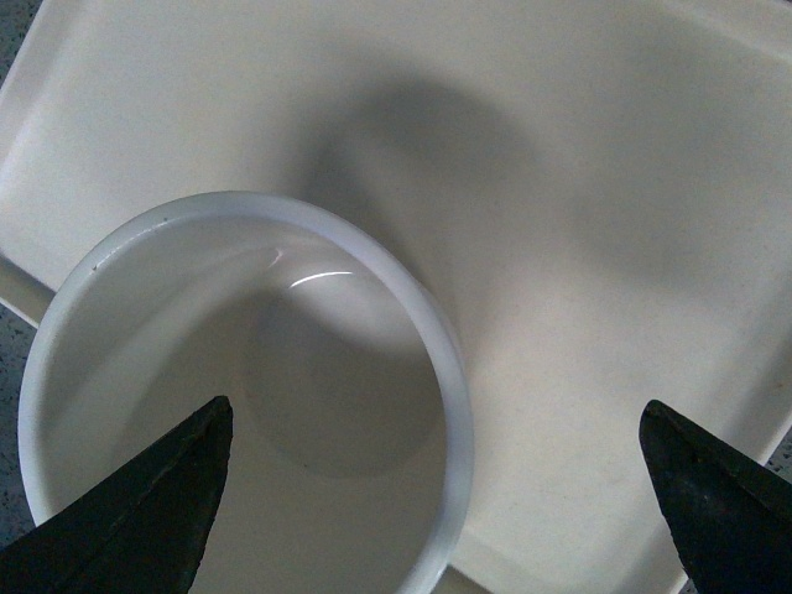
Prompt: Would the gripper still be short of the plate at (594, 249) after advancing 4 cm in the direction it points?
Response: yes

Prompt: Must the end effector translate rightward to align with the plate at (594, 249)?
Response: yes

